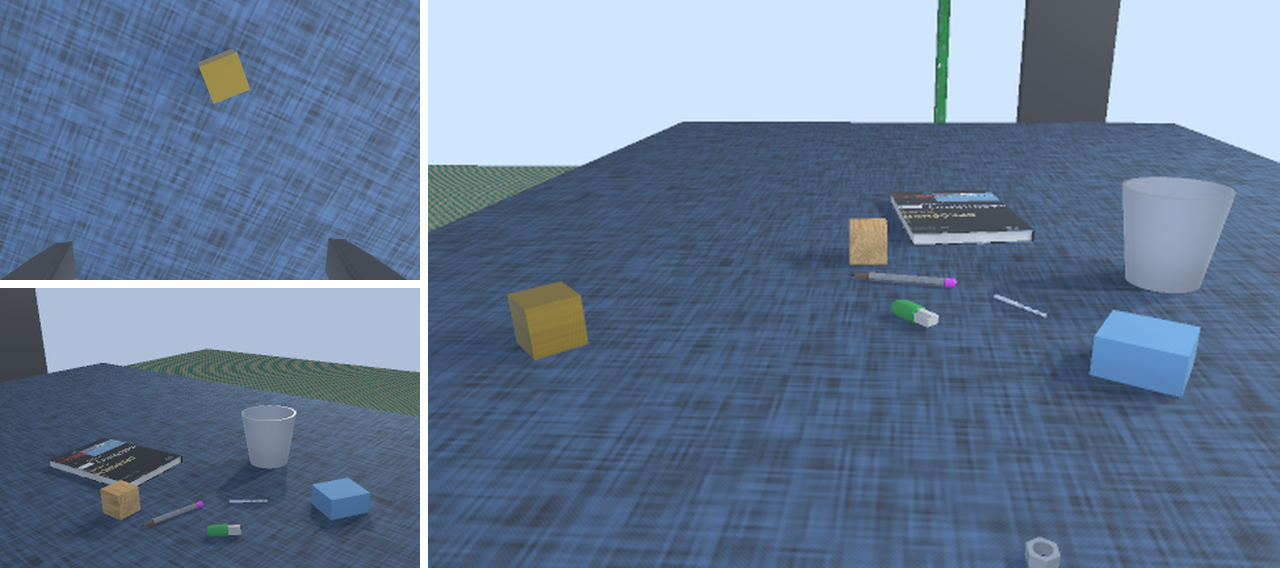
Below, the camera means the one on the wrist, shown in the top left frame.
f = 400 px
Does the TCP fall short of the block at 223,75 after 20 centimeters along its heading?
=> Yes.
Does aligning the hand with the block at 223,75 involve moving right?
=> Yes.
